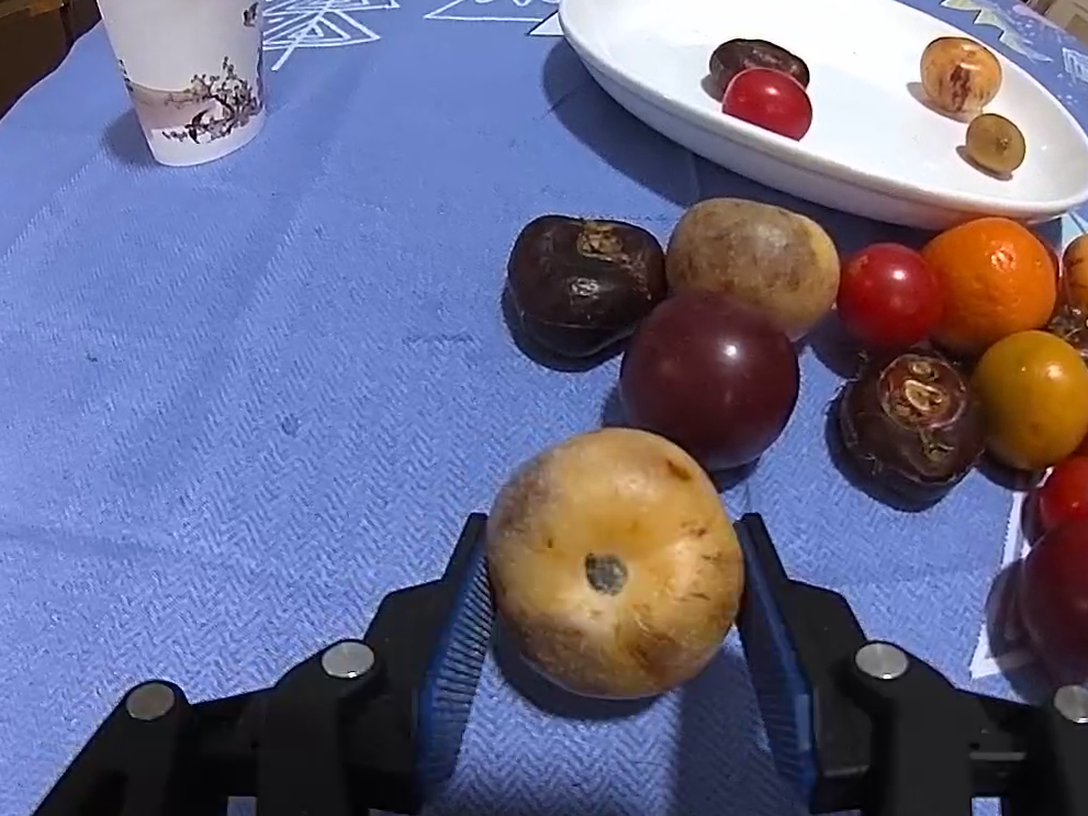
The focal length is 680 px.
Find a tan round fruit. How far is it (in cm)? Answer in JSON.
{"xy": [613, 547], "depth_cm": 9.9}
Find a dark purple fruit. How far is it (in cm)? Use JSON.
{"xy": [582, 280], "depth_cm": 16.8}
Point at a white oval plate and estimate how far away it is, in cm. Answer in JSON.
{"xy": [650, 22], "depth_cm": 31.1}
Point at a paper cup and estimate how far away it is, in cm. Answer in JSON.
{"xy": [180, 2], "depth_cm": 16.9}
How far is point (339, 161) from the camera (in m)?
0.225
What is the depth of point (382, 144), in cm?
23.6
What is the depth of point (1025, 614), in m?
0.125
